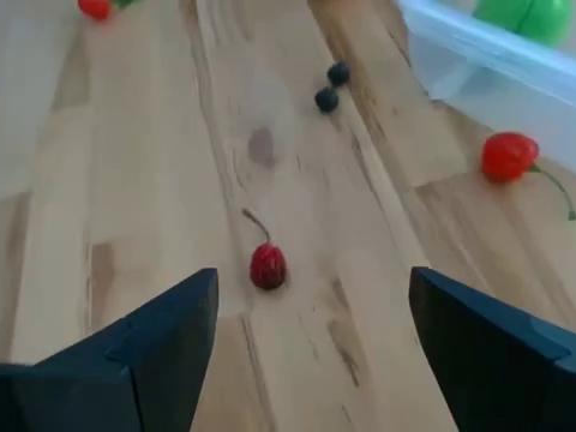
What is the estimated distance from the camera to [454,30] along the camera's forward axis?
209mm

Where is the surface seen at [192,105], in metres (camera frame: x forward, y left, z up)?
(0.275, 0.068, 0.079)

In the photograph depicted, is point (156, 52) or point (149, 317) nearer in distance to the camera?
point (149, 317)

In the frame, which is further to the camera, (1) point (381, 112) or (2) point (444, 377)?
(1) point (381, 112)

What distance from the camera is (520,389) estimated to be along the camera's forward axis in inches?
2.57

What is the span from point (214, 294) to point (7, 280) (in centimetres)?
19.6

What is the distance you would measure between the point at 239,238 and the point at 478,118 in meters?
0.158

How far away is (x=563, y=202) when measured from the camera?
20.1 centimetres

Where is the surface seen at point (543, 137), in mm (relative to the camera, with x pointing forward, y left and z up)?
(221, -144, 44)

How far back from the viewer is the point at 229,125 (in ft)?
0.852

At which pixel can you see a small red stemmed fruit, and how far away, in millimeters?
[265,263], 195 millimeters

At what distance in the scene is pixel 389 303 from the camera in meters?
0.187

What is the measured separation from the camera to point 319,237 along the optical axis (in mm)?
210

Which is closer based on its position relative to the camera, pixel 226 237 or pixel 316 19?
pixel 226 237

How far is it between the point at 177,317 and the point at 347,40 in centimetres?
26.7

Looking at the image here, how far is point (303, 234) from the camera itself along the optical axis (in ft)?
0.695

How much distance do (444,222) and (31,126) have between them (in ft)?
0.981

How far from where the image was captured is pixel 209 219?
22.6 cm
